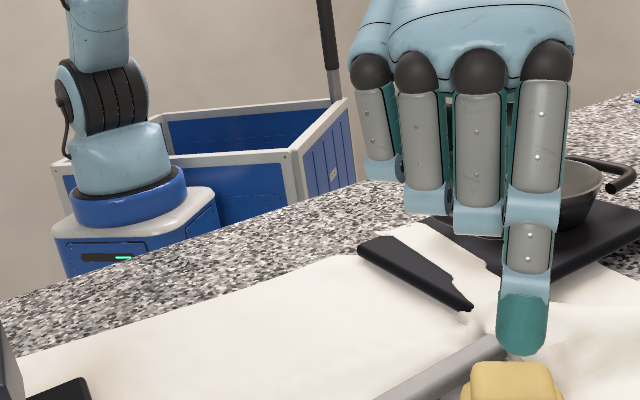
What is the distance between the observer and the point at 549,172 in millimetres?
215

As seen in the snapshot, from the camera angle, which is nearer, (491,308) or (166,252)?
(491,308)

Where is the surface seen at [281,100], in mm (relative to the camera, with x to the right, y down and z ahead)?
(-152, -393, 2289)

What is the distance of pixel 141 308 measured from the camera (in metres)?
0.462

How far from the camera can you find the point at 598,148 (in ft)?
2.194

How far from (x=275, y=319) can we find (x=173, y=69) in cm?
178.9

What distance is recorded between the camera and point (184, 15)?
2.025m

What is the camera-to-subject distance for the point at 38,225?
1.947 m

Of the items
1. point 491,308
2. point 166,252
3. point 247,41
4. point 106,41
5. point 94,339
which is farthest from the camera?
point 247,41

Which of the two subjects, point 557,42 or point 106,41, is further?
point 106,41

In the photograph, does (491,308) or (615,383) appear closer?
(615,383)

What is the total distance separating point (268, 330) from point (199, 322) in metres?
0.058

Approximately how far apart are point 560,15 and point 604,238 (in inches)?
10.05

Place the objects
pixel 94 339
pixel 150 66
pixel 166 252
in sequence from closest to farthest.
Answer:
pixel 94 339 → pixel 166 252 → pixel 150 66

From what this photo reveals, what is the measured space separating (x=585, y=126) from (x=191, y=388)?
62.2 centimetres

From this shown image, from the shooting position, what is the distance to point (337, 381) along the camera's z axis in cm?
33.5

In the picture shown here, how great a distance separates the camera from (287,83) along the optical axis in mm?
2285

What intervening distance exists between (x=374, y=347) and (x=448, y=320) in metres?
0.054

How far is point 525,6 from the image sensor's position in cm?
22.2

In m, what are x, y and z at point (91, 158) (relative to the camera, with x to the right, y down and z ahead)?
(-0.373, -0.068, 0.944)

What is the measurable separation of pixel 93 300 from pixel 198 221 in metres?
0.541

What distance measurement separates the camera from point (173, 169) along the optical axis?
1065 millimetres

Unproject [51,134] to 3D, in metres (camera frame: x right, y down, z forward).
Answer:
(-0.882, -0.215, 1.901)
